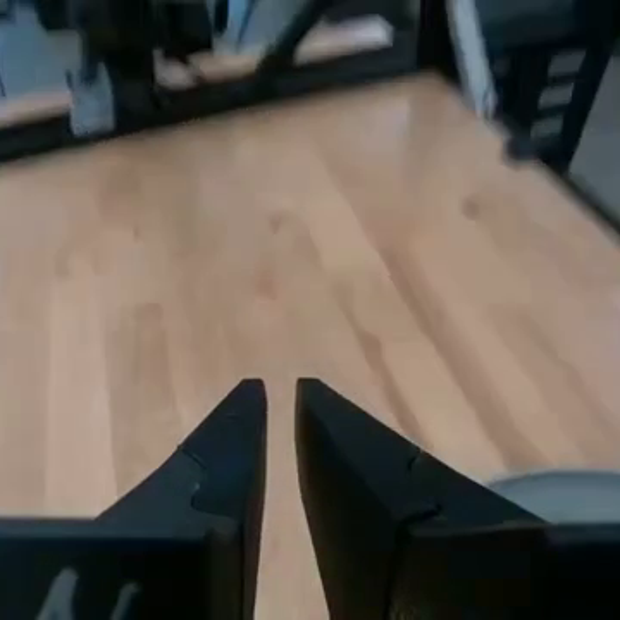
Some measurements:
up/down move to align with the large grey plate at (574, 496) (tool frame) (inches; positive means up):
-5.9
sideways alignment to the large grey plate at (574, 496) (inches; use signs: + is right):
7.3
TCP to the large grey plate at (574, 496) along tool axis (inches):
6.5
